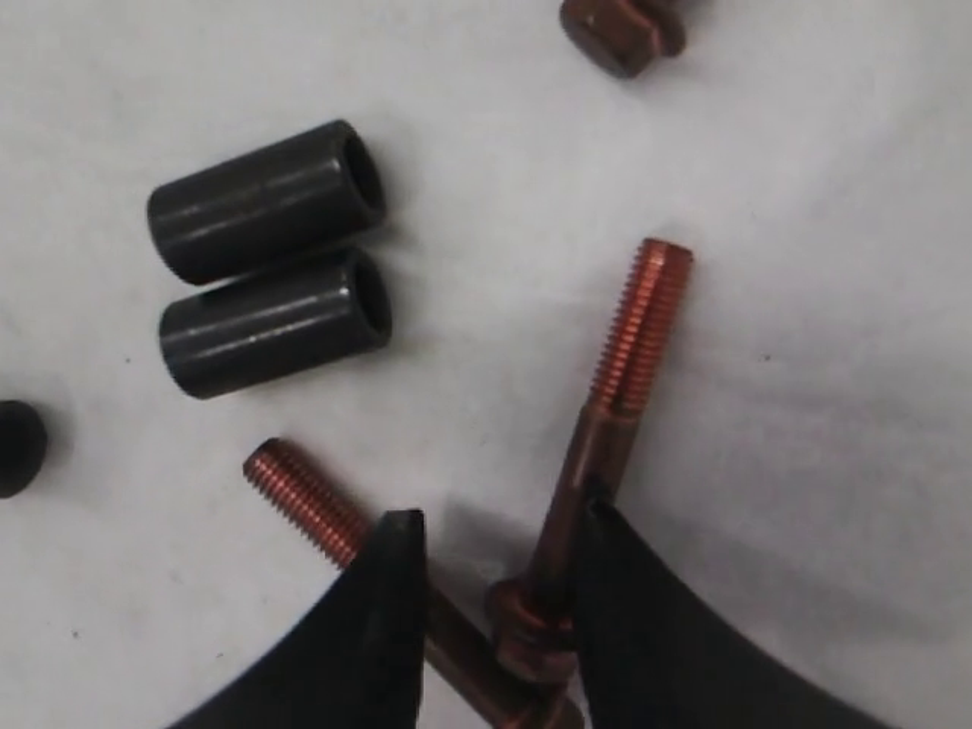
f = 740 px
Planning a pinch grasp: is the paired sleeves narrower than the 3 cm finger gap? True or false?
True.
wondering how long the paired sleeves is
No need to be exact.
Approx. 4 cm.
